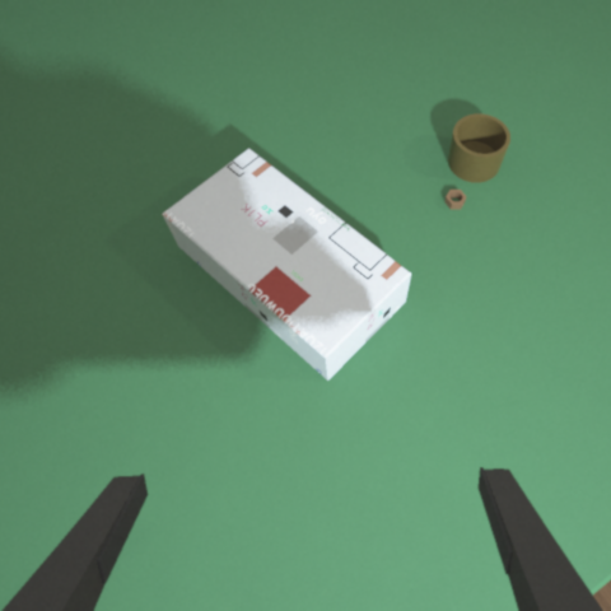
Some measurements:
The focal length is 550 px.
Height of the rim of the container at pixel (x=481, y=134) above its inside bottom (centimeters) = 1.8
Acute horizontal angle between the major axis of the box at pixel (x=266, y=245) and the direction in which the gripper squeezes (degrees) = 44
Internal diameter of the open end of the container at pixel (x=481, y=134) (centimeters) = 2.6
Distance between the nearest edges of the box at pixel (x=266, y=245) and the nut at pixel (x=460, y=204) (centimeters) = 6.0
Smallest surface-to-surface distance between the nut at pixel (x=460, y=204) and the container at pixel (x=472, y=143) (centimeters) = 1.1
